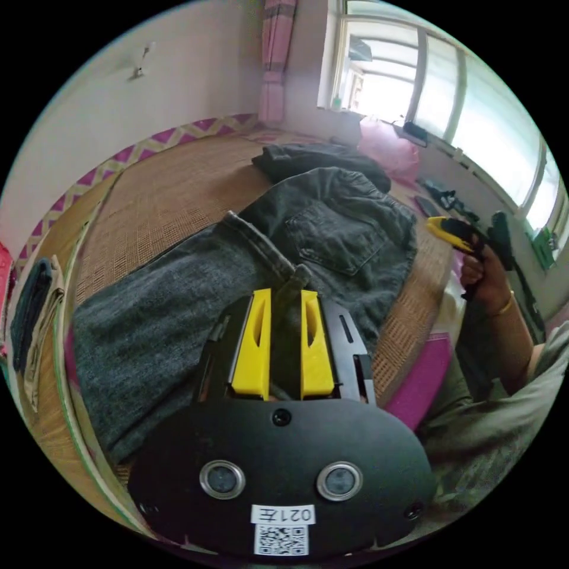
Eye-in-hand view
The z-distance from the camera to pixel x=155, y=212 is 34 centimeters.
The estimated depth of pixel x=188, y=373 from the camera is 14 centimeters.
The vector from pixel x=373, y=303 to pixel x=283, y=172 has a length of 42 centimeters.
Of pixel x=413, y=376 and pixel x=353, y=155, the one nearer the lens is pixel x=413, y=376.
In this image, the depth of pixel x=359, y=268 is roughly 23 centimeters.
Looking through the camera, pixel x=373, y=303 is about 20 centimeters away.
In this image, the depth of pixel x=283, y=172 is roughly 40 centimeters.
